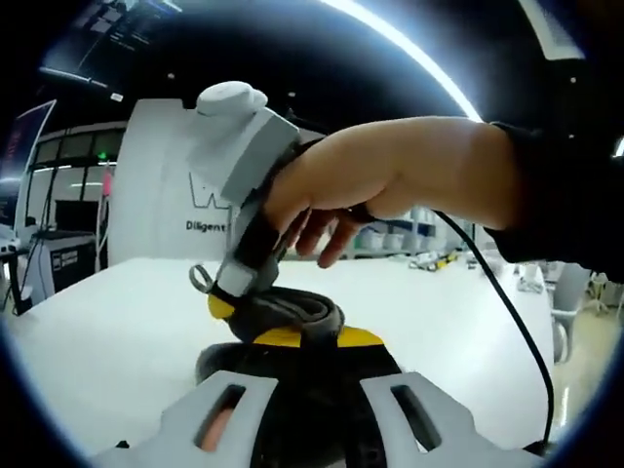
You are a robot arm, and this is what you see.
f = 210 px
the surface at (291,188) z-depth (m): 0.12
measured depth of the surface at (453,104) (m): 2.16
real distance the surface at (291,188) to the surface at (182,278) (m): 0.63
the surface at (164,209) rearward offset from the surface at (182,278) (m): 1.50
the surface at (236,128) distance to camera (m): 0.10
